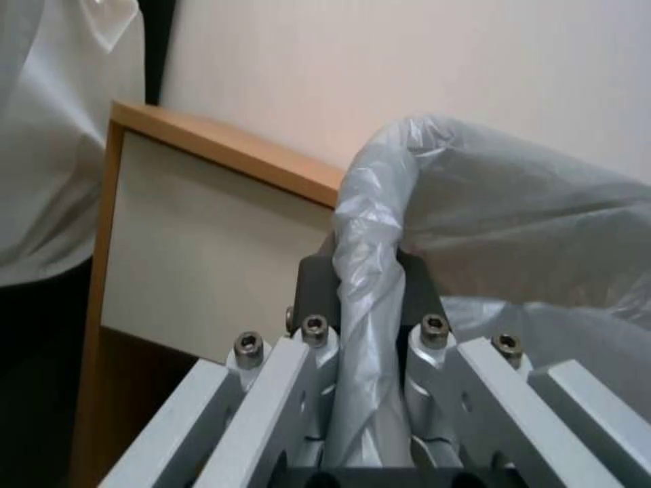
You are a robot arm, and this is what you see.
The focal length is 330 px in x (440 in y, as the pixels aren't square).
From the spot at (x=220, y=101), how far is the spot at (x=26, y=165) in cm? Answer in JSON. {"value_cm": 35.1}
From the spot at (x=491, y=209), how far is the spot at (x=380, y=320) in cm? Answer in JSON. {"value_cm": 9.2}
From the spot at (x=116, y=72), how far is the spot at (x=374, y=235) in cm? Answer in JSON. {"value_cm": 41.4}
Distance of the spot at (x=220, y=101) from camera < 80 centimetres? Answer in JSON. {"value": true}
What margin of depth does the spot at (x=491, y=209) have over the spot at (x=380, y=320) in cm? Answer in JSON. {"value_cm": 6.0}
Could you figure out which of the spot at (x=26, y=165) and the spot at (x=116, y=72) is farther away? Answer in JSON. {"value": "spot at (x=116, y=72)"}
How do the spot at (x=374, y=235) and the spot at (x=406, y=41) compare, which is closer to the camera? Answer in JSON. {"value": "spot at (x=374, y=235)"}
